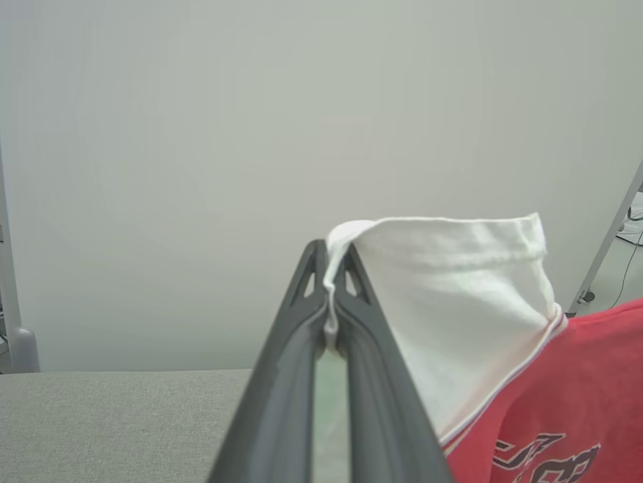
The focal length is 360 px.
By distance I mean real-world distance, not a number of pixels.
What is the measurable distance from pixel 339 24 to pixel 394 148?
0.217 meters

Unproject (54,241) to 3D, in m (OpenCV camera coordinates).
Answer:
(-0.463, 0.000, 0.606)

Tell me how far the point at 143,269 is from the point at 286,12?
1.630ft

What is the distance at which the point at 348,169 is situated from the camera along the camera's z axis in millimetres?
632

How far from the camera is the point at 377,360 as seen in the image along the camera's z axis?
0.066 metres

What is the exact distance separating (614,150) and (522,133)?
22.0cm

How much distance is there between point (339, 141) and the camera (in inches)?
23.88

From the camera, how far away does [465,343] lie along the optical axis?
132 millimetres

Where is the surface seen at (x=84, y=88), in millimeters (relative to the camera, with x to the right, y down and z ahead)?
(-354, -229, 512)

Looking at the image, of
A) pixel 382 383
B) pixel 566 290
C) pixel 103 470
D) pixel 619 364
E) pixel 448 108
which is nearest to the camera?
pixel 382 383

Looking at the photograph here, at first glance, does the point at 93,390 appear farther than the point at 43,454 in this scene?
Yes

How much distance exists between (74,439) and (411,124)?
24.99 inches

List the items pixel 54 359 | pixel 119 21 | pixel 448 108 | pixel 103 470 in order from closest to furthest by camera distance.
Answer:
pixel 103 470 → pixel 119 21 → pixel 448 108 → pixel 54 359

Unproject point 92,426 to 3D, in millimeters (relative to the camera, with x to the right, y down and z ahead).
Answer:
(-258, 209, 399)

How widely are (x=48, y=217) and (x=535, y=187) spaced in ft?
2.930

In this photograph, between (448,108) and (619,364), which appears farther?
(448,108)

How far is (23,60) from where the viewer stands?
0.483 metres

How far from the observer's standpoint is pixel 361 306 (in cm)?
7.7

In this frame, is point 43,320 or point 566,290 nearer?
point 43,320

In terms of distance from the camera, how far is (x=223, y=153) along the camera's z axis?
1.923ft

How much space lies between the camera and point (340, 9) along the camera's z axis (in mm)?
517

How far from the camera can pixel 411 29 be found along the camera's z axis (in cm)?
54.4

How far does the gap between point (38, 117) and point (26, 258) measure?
25.3 cm
